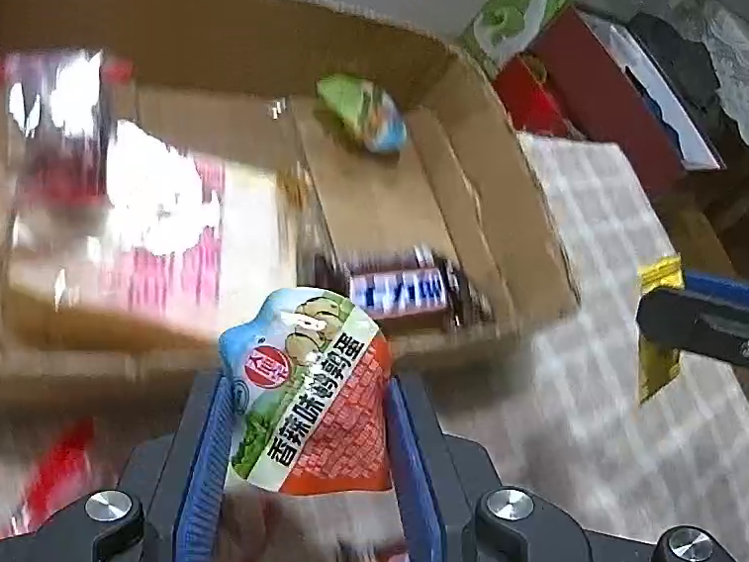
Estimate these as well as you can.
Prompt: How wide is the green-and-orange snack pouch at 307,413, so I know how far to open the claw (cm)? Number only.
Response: 2.9

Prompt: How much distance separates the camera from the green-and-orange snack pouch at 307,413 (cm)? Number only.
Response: 11.3

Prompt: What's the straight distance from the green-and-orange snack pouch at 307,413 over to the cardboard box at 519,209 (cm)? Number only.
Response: 20.2

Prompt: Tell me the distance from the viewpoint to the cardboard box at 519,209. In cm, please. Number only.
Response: 28.1

